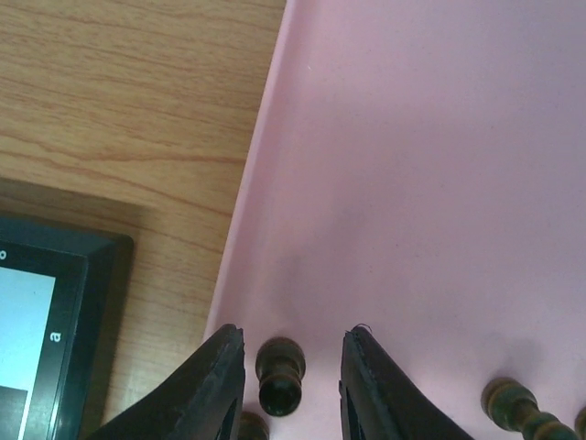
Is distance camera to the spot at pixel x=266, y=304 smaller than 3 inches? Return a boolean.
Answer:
False
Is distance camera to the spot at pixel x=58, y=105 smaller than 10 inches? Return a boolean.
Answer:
True
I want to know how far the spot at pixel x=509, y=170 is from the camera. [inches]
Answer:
Around 4.8 inches.
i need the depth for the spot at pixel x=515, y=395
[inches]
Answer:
Around 4.5 inches.
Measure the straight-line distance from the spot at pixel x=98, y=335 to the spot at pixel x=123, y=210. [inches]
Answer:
Around 1.5 inches.
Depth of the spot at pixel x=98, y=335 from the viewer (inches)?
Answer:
Around 4.1 inches.
